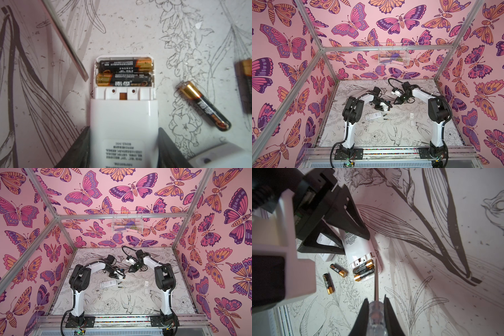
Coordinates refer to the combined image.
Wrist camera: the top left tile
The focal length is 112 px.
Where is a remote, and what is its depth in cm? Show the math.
Location: (123, 119)
Edge pixels: (90, 113), (158, 113)
Size in pixels = 158 - 90 = 68 px
Actual size ≈ 5.3 cm
Distance from the camera = focal length * actual size / size in pixels = 112 * 5.3 / 68 = 8.7 cm
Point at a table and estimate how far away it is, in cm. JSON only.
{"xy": [177, 16], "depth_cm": 10.4}
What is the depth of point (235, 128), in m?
0.092
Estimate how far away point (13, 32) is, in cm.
11.7
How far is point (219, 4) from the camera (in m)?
0.101
